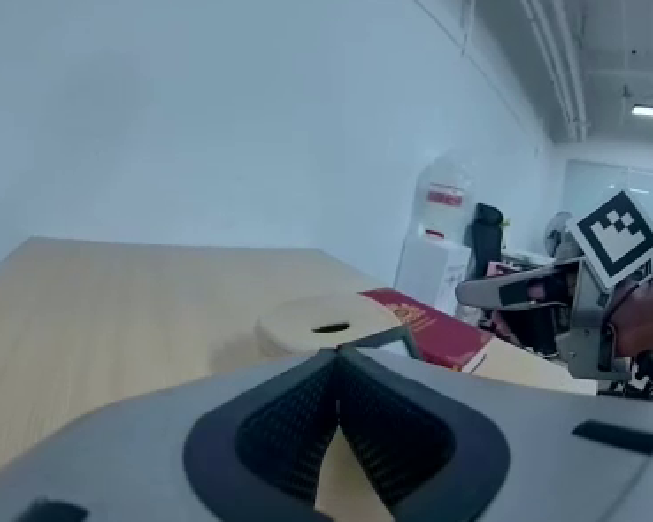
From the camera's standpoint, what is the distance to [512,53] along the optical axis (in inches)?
69.74

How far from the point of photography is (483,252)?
6.511ft

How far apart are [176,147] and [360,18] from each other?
3.092 feet

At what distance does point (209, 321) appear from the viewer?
0.457 m

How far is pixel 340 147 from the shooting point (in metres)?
1.035

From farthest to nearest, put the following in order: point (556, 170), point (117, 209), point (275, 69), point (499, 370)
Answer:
point (556, 170) → point (275, 69) → point (117, 209) → point (499, 370)

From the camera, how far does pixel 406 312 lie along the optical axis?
543mm

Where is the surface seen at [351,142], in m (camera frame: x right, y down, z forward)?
(0.107, -0.502, 1.055)

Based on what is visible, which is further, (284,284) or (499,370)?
(284,284)

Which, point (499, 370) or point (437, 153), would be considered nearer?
point (499, 370)

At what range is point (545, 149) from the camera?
2.977 metres

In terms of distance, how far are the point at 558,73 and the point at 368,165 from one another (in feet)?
8.559

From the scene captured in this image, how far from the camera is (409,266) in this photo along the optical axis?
1477 mm

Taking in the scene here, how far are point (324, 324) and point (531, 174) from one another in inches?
147.24

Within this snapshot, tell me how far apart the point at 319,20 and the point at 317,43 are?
10.1cm

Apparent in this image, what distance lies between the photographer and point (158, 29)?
51.2cm

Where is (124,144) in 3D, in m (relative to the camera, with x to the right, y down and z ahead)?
(-0.574, -0.309, 0.598)

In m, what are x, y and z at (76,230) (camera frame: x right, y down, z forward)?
(-0.713, -0.058, 0.598)

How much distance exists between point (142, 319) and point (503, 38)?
3.066m

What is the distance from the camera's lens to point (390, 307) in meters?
0.557

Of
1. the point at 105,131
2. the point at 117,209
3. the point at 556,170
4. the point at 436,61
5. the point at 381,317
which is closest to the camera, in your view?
the point at 381,317

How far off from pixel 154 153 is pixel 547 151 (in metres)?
4.690

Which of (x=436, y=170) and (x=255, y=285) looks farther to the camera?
(x=436, y=170)
